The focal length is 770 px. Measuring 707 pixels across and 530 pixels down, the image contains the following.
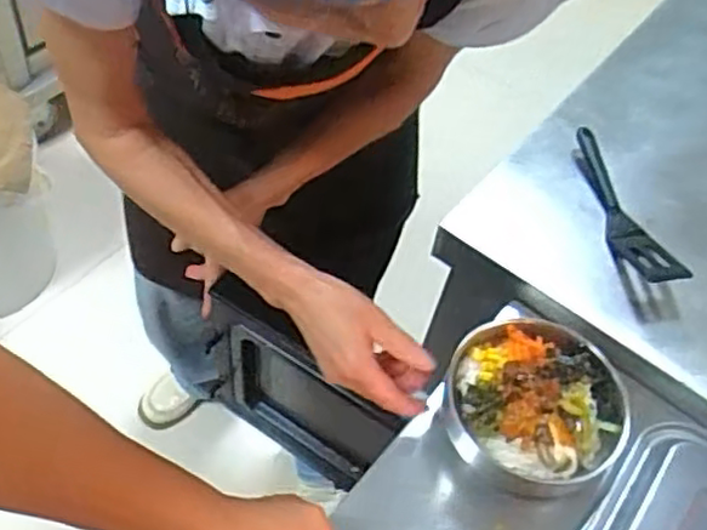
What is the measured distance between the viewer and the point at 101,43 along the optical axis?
51.7 centimetres

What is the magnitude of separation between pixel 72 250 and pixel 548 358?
109.9cm

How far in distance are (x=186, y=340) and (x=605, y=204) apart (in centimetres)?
64.2

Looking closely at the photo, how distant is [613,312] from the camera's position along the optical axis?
70.1cm

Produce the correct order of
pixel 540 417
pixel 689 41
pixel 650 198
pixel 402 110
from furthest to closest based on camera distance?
pixel 689 41 > pixel 650 198 > pixel 402 110 > pixel 540 417

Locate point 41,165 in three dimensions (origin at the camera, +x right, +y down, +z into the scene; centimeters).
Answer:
(-60.0, -19.1, 144.9)

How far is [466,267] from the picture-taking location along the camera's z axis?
2.430 ft

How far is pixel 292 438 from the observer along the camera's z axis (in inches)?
36.38

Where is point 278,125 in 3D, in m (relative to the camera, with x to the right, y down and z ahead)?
(-0.074, -0.137, 0.751)

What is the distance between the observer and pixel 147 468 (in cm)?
43.6

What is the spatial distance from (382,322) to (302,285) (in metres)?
0.07

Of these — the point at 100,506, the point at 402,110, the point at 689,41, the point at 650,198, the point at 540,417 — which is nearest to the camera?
the point at 100,506

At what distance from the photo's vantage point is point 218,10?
0.45m

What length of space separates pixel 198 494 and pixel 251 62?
299 mm

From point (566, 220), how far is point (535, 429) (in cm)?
23.9

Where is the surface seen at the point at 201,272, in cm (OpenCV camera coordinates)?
(-17.0, 0.8, 85.5)

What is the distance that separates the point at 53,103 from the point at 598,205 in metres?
1.32

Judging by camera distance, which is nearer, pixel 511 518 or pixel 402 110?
pixel 511 518

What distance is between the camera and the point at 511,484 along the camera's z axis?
0.59 metres

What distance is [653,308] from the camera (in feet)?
2.28

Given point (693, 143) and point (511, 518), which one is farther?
point (693, 143)

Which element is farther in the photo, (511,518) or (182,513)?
(511,518)

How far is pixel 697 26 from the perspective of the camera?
0.95 metres
